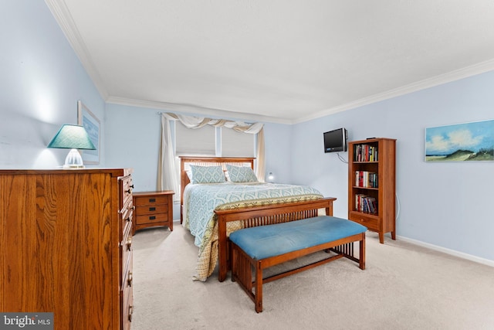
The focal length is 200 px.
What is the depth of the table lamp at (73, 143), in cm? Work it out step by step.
Edges: (87, 133), (63, 167)
Real size ≈ 27.6 cm
Apparent size = √((87 − 63)² + (167 − 133)²) = 42 px
Distance from the camera = focal length × real size ÷ apparent size = 200 × 27.6 ÷ 42 = 131.4 cm
